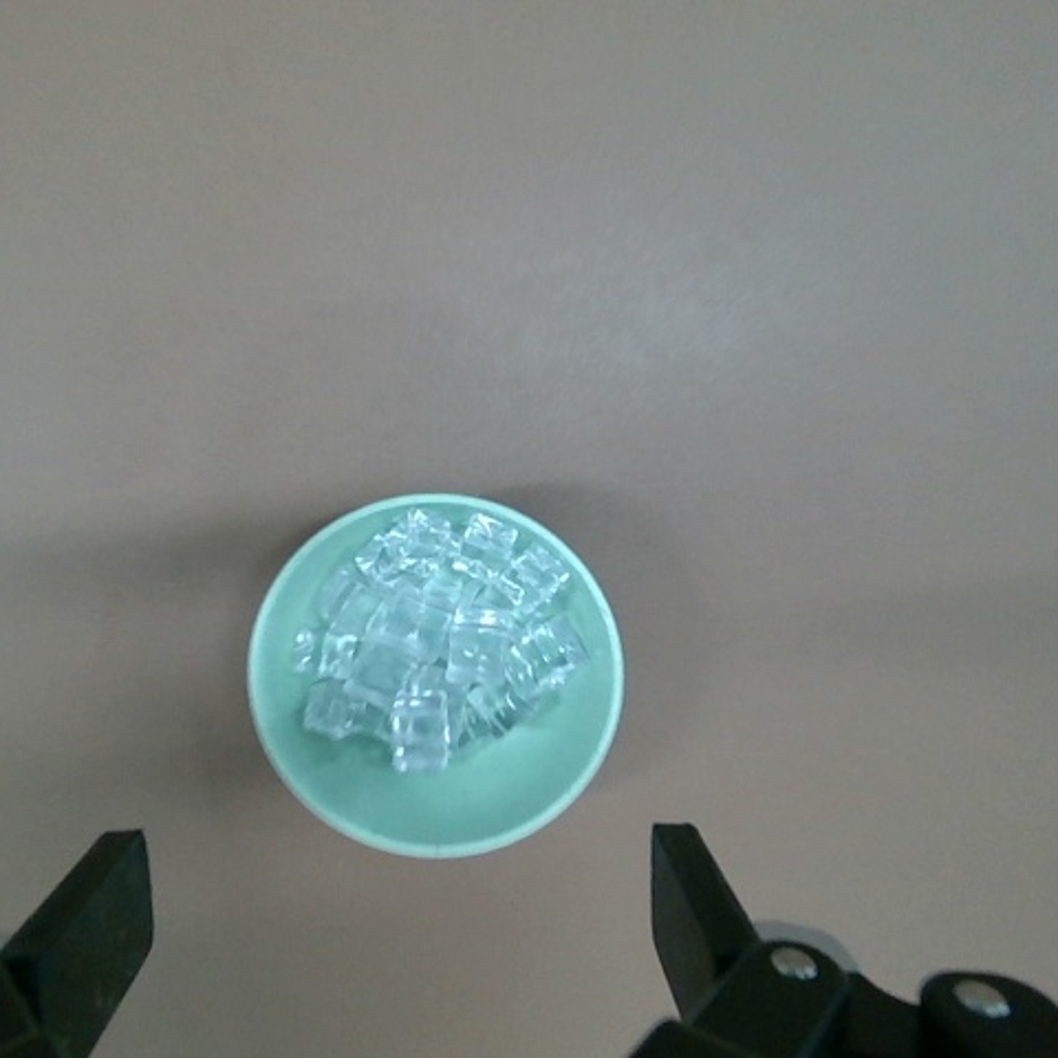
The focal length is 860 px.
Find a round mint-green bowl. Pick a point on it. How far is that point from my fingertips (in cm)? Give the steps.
Where the fingertips would meet: pixel (400, 843), depth ≈ 16.4 cm
Round mint-green bowl: pixel (499, 792), depth ≈ 32.5 cm
Forward = object depth - fingertip depth = 32.5 - 16.4 = 16.1 cm
Right of the fingertips ≈ 2.7 cm
Down from the fingertips ≈ 3.9 cm
Distance = √(forward² + right² + down²) = √(16.1² + 2.7² + 3.9²) = 16.8 cm
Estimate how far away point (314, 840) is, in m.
0.374
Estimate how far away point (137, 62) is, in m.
0.335
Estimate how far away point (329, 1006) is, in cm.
38.3
